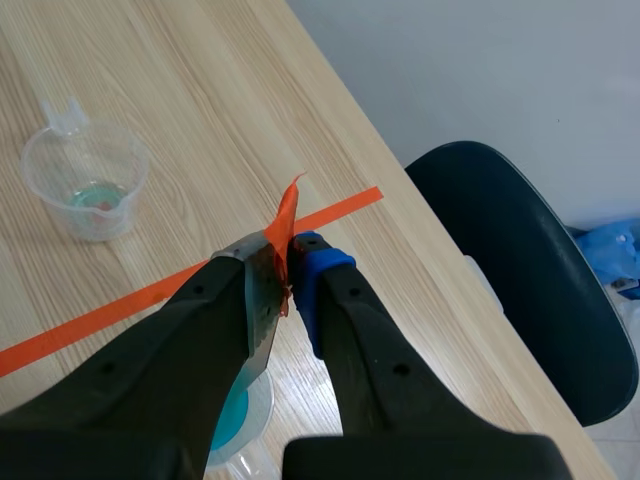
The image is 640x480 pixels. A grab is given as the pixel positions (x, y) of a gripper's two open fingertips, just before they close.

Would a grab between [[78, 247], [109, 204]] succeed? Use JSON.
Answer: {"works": true}

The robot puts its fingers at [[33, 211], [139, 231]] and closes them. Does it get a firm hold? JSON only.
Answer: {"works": true}

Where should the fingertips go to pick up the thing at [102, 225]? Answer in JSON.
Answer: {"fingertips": [[38, 219], [149, 211]]}

